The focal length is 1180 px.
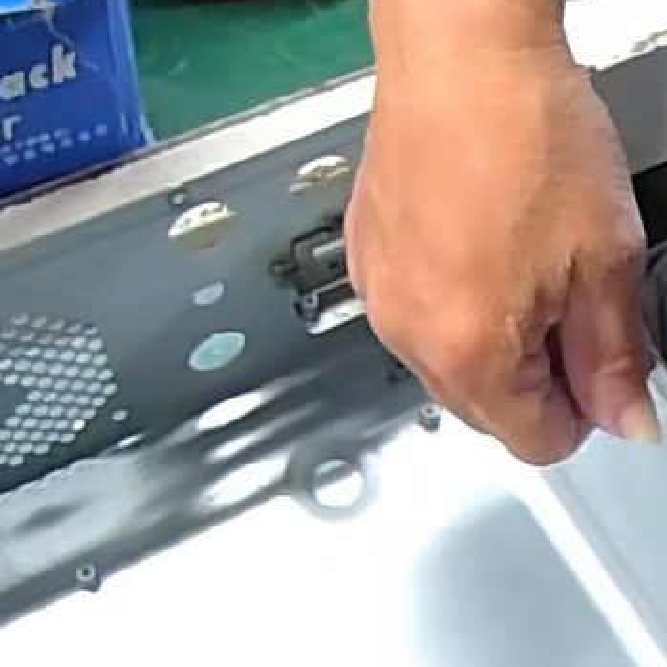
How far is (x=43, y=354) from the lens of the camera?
13.94 inches

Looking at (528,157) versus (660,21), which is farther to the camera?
(660,21)

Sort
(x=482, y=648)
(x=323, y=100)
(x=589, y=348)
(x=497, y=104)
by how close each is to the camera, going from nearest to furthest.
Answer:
(x=497, y=104) < (x=589, y=348) < (x=482, y=648) < (x=323, y=100)

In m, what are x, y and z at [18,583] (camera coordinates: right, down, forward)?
(-0.099, 0.079, 0.380)

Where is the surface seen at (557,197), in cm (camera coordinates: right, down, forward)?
(4.8, -2.9, 25.0)

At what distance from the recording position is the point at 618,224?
0.834 ft

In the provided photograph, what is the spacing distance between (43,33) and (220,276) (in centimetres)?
11.6

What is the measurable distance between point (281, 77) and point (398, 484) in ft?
0.707

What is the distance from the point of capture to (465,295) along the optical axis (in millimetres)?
256

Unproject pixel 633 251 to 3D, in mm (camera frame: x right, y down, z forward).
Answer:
(66, -18, 255)

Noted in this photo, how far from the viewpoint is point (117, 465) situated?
0.403 m

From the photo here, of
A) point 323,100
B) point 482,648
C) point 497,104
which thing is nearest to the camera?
point 497,104

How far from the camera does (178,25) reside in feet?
1.776

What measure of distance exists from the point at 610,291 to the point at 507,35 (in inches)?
2.42

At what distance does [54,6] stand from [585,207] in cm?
22.6

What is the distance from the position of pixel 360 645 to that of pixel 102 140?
22.5 centimetres

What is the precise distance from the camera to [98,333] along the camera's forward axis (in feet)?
1.181

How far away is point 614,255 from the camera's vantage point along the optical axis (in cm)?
25.4

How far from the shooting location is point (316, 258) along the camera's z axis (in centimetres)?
38.1

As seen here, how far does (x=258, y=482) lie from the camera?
400 mm

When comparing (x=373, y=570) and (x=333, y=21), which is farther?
(x=333, y=21)
